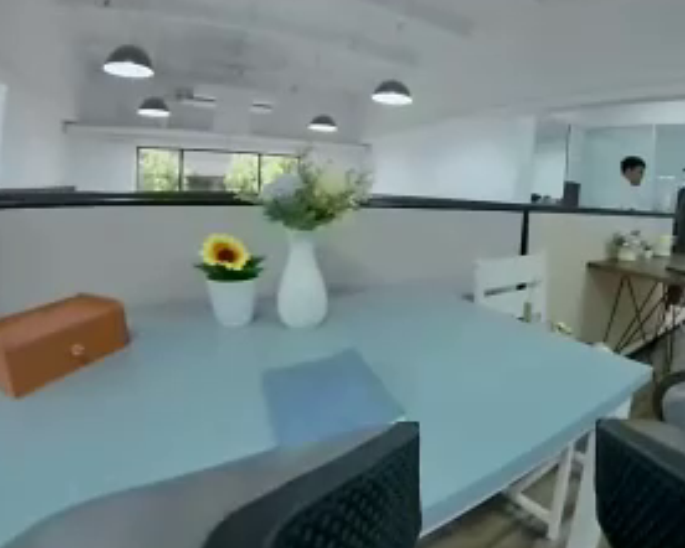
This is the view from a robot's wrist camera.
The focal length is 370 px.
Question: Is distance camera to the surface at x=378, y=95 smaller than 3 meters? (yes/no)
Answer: no

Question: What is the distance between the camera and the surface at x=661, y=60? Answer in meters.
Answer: 2.228 meters

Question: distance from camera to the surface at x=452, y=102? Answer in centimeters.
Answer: 502.1 centimeters

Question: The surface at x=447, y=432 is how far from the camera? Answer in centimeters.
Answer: 44.1 centimeters

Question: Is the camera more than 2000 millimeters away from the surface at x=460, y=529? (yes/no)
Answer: no

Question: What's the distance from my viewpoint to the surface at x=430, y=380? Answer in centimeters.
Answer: 57.5 centimeters

